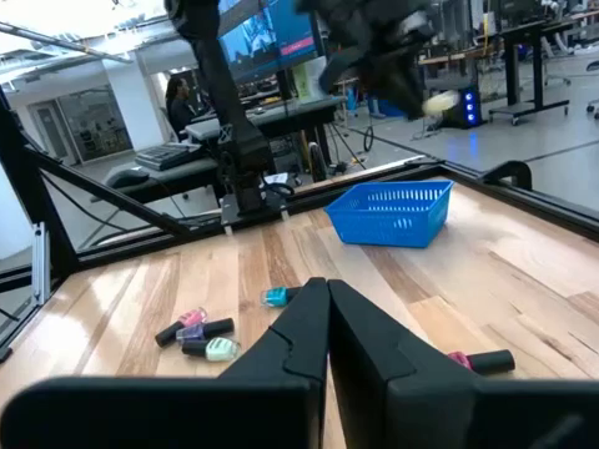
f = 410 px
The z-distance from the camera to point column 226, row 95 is 690 millimeters.
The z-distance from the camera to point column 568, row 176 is 2834 millimeters.
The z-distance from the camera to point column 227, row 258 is 632 millimeters.
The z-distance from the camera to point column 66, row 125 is 4426 millimeters.
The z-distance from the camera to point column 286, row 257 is 588 millimeters.
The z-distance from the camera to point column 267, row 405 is 34 millimeters.
